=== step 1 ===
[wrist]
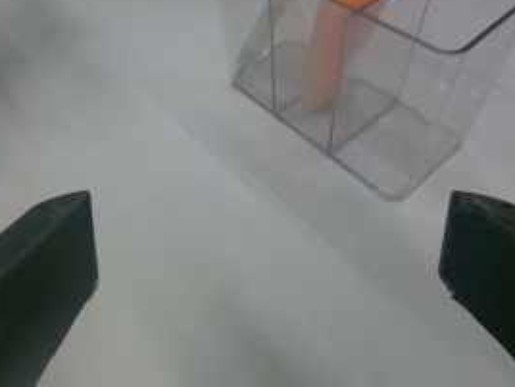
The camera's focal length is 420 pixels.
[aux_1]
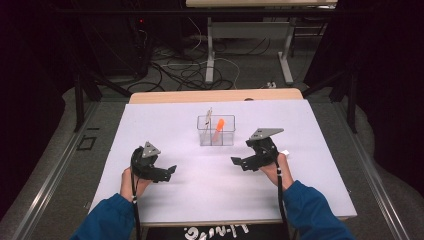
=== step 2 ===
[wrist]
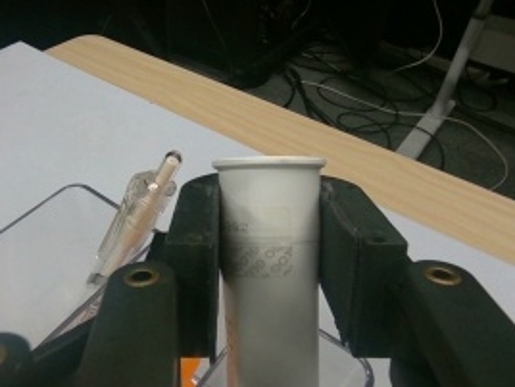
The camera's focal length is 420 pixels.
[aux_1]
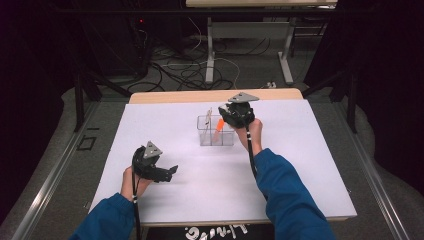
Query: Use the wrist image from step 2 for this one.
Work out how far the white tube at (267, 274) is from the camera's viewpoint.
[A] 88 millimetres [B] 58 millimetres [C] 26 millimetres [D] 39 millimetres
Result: A
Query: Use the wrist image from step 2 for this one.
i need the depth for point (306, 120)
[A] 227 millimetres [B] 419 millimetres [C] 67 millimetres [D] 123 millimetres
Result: B
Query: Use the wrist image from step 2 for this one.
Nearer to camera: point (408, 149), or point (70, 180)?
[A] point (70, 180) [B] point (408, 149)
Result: A
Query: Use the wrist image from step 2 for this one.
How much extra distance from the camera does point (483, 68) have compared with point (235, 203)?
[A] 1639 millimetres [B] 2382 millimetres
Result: A
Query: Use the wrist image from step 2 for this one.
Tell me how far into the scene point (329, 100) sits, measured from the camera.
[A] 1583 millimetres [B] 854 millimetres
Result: A
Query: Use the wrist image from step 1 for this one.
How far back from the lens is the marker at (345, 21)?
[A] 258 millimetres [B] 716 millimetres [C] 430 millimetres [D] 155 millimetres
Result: D
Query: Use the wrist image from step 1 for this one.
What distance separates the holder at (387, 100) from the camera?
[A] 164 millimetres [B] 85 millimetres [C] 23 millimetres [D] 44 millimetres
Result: A
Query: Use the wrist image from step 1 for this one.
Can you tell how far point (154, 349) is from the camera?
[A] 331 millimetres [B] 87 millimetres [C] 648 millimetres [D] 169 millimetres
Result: D
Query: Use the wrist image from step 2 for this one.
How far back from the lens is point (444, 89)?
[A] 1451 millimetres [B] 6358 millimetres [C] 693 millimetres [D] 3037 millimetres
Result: A
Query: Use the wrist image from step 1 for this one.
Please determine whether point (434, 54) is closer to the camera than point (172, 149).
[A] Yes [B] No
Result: A
